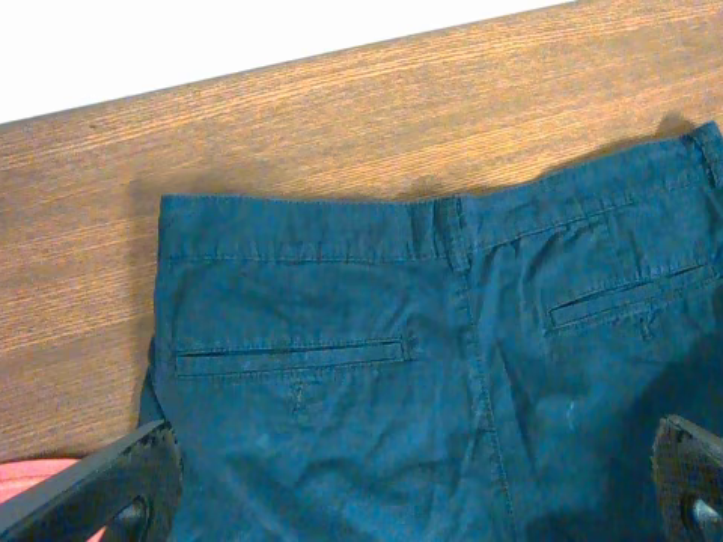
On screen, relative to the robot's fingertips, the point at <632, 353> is higher.
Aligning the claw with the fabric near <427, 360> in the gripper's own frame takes 0.5 cm to the right and 12.4 cm down.
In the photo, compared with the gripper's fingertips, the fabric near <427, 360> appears higher.
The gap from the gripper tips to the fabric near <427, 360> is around 23.2 cm.
